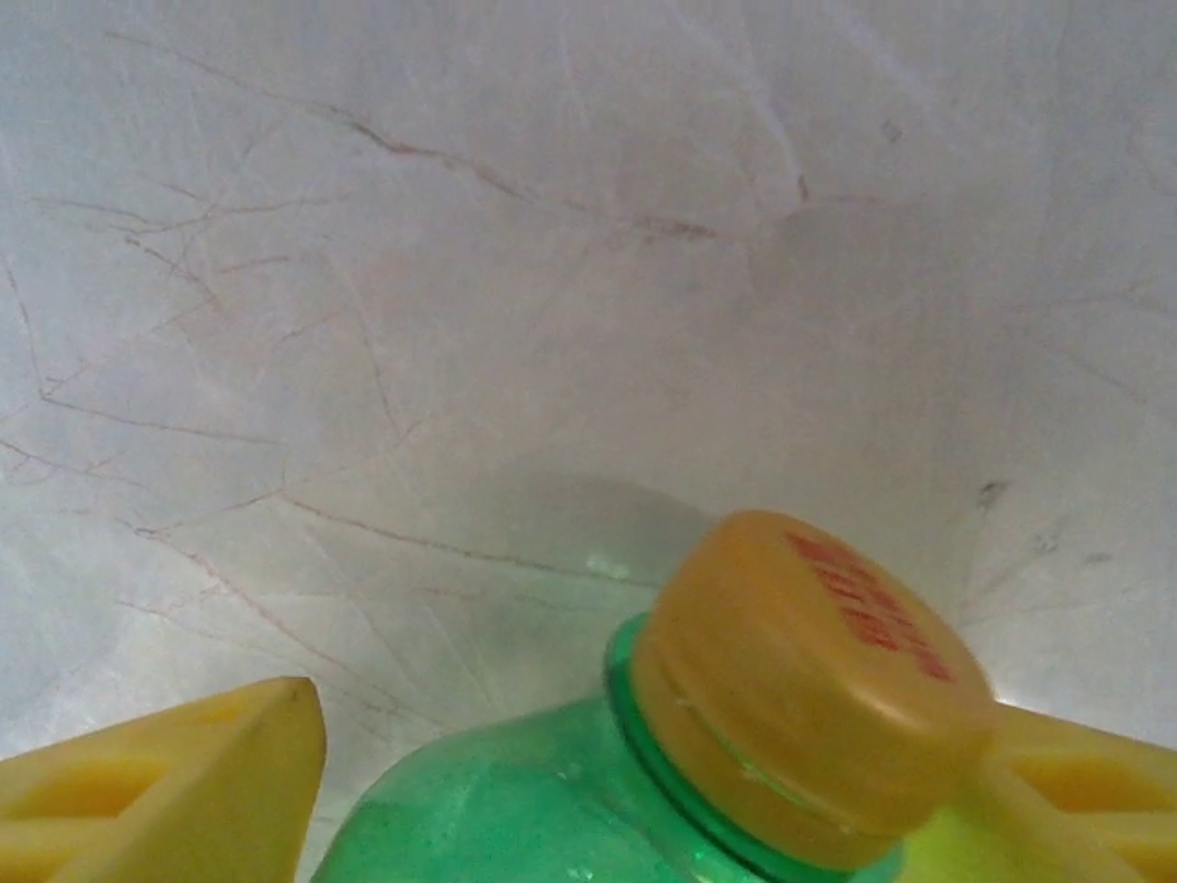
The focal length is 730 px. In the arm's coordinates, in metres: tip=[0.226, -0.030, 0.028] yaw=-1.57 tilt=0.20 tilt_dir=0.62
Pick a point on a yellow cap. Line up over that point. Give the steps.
Yellow cap: pixel (802, 688)
Going straight down, the gripper lands at: (584, 717)
Gap right in the picture ≈ 0.022 m
Gap up in the picture ≈ 0.021 m
Picture right, in the arm's axes = (cos(yaw), sin(yaw)) = (cos(-1.57), sin(-1.57)) = (0.001, -1.000)
Picture up, in the arm's axes = (-sin(yaw), cos(yaw)) = (1.000, 0.001)
Move = gap right * picture right + gap up * picture up = 0.022 * (0.001, -1.000) + 0.021 * (1.000, 0.001) = (0.021, -0.022) m
New position = tip + move = (0.226, -0.030) + (0.021, -0.022) = (0.247, -0.052) m
Distance to move = sqrt(0.021^2 + (-0.022)^2) = 0.030 m
Lined up before moving (within 0.02 m)? 0.030 >= 0.02, so no
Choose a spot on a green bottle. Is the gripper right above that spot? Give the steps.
Green bottle: pixel (688, 773)
Going straight down, the gripper lands at: (584, 717)
Gap right in the picture ≈ 0.012 m
Gap up in the picture ≈ 0.011 m (as if seen from straight overhead; perspective puts the point's pixel below the landing spot)
Picture right, in the arm's axes = (cos(yaw), sin(yaw)) = (cos(-1.57), sin(-1.57)) = (0.001, -1.000)
Picture up, in the arm's axes = (-sin(yaw), cos(yaw)) = (1.000, 0.001)
Move = gap right * picture right + gap up * picture up = 0.012 * (0.001, -1.000) + 0.011 * (1.000, 0.001) = (0.011, -0.012) m
New position = tip + move = (0.226, -0.030) + (0.011, -0.012) = (0.237, -0.042) m
Distance to move = sqrt(0.011^2 + (-0.012)^2) = 0.016 m
Lined up (within 0.02 m)? 0.016 < 0.02, so yes
